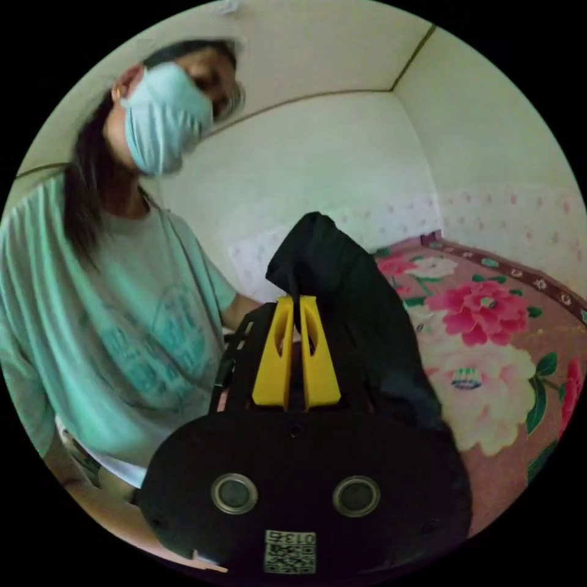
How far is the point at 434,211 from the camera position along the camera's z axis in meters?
1.415

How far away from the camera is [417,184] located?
4.427 ft

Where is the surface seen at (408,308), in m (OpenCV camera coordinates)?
(0.593, 0.048, 0.764)

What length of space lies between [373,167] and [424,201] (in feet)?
2.249

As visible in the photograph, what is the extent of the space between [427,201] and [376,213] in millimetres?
674

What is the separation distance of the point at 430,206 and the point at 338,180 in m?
1.118

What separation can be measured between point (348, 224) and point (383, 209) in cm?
42.9

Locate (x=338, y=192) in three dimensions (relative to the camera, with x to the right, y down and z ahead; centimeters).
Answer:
(47.8, -113.1, 158.7)

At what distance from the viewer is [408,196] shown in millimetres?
1431

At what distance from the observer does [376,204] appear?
5.102 ft

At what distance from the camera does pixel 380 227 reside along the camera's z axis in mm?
1646

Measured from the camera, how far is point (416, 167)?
1.263 metres

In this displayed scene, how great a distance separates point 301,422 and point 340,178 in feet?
6.691

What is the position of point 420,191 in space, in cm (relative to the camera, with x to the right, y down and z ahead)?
(142.8, -120.2, 136.9)

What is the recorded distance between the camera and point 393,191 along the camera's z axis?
145.1cm

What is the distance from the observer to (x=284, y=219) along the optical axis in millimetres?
1798

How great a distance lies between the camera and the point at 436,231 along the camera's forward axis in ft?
4.900
